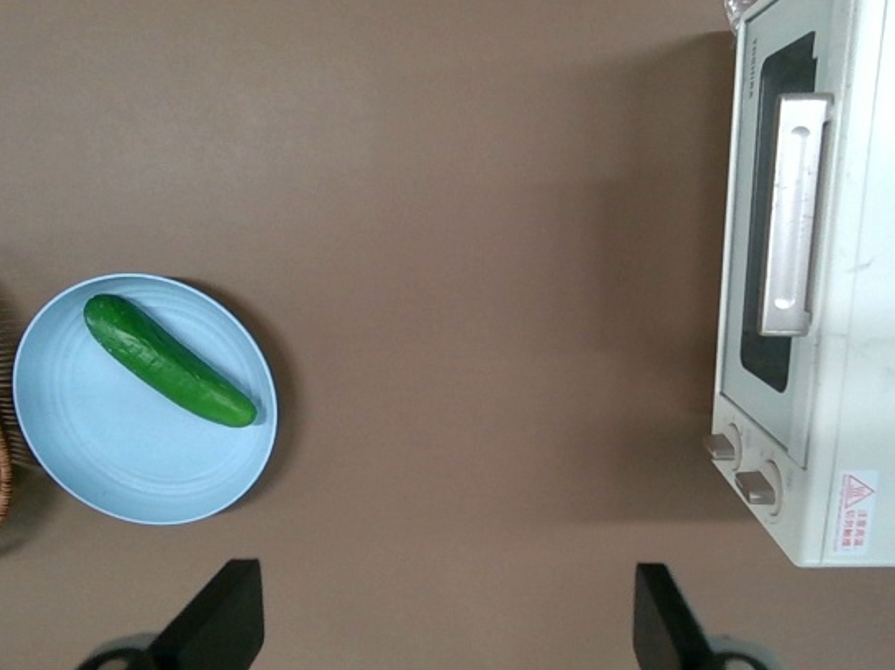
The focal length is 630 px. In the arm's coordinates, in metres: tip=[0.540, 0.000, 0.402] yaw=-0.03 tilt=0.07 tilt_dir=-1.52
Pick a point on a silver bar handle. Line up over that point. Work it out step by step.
Silver bar handle: pixel (800, 112)
Going straight down, the gripper lands at: (488, 315)
Gap right in the picture ~ 0.175 m
Gap up in the picture ~ 0.135 m
Picture right, in the arm's axes = (cos(yaw), sin(yaw)) = (cos(-0.03), sin(-0.03)) = (1.000, -0.030)
Picture up, in the arm's axes = (-sin(yaw), cos(yaw)) = (0.030, 1.000)
Move = gap right * picture right + gap up * picture up = 0.175 * (1.000, -0.030) + 0.135 * (0.030, 1.000) = (0.179, 0.130) m
Goal = tip + move = (0.540, 0.000) + (0.179, 0.130) = (0.719, 0.130) m
Distance to move = sqrt(0.179**2 + 0.130**2) = 0.221 m
Lined up already (within 0.02 m)? 0.221 >= 0.02, so no
